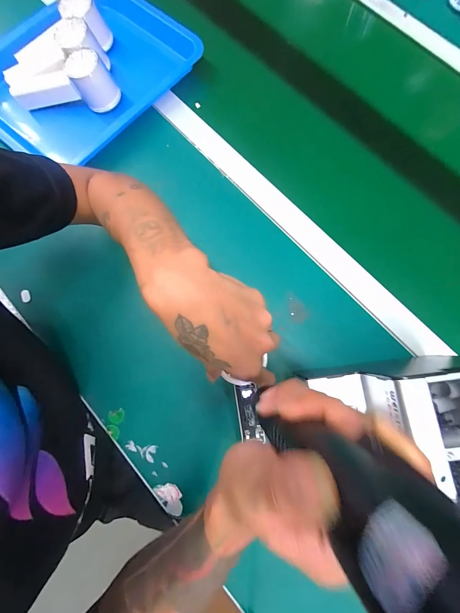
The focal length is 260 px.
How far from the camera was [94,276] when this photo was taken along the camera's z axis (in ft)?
1.29

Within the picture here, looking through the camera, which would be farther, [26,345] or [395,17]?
[395,17]

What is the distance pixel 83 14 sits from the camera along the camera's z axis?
1.269 ft

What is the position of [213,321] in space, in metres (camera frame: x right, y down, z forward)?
(-0.011, 0.009, 0.197)

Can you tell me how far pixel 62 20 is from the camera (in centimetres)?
38.5

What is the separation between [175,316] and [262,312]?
0.07m

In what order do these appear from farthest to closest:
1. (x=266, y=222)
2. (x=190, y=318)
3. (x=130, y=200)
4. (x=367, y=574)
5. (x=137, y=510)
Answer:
(x=137, y=510) > (x=266, y=222) > (x=130, y=200) > (x=190, y=318) > (x=367, y=574)

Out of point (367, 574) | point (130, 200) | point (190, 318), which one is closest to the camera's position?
point (367, 574)

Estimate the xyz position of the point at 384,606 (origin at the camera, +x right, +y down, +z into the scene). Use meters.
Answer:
(0.039, 0.074, 0.070)

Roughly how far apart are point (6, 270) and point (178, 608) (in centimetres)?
41.5

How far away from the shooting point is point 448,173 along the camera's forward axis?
16.32 inches

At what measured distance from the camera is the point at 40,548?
0.25 m

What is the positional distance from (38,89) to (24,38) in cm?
10.1

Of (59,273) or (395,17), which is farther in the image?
(395,17)

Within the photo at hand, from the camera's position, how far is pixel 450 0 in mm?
449

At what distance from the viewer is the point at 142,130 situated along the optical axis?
1.364ft

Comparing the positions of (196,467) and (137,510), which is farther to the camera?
(137,510)

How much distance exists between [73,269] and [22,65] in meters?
0.33

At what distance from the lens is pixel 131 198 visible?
261 mm

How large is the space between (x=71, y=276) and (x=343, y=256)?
39.4 cm

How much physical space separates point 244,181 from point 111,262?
23.3 cm

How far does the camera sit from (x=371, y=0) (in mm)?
469

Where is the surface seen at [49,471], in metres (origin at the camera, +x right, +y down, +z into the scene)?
(-0.191, 0.174, 0.303)
